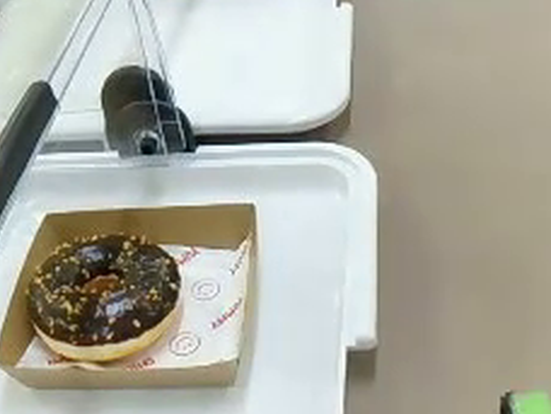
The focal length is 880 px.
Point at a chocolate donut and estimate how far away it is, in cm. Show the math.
Location: (102, 299)
Edges: (27, 299), (177, 299)
Size in pixels = 177 − 27 = 150 px
True size ≈ 8.9 cm
Depth = focal length × true size / size in pixels = 880 × 8.9 / 150 = 52.2 cm
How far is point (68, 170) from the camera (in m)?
0.636
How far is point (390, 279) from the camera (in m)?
0.531
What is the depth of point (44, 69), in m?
0.433
